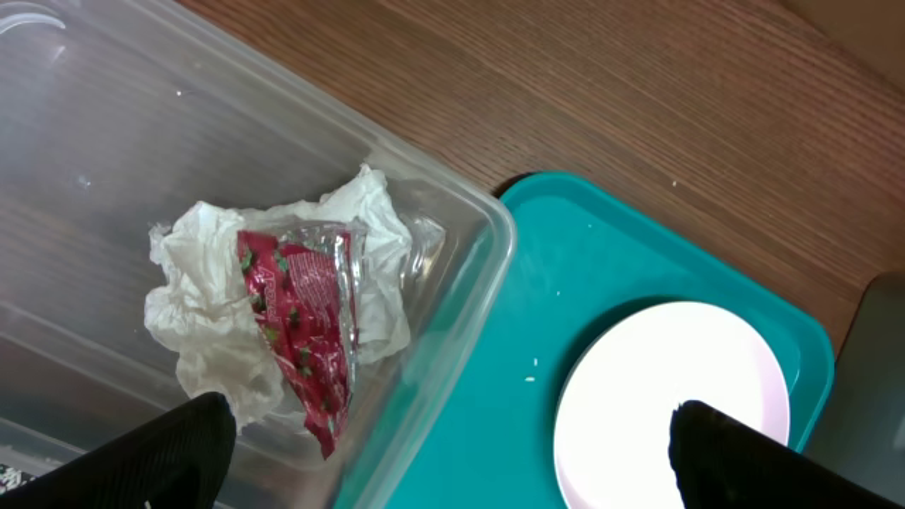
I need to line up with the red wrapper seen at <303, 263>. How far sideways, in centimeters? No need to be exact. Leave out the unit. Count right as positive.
-8
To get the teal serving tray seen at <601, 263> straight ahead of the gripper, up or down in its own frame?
down
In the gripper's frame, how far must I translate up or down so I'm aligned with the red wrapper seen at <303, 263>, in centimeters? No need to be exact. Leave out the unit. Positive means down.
4
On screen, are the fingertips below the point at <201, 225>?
yes
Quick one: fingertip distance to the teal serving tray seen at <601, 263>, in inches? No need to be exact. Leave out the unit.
10
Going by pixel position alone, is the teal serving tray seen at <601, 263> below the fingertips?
no
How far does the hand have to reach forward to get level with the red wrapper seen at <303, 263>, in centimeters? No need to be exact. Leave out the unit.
14
